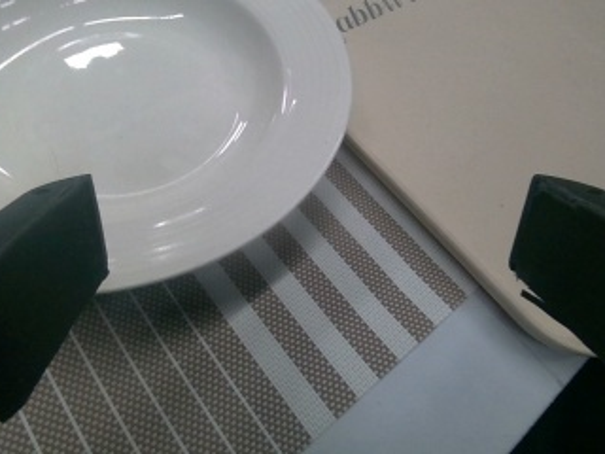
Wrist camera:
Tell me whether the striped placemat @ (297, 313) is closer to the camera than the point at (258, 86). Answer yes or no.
yes
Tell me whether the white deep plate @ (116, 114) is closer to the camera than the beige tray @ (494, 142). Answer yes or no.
yes
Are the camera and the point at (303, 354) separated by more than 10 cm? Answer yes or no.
yes
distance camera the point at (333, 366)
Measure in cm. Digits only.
16
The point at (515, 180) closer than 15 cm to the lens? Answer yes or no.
no
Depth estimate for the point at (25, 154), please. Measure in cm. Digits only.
18
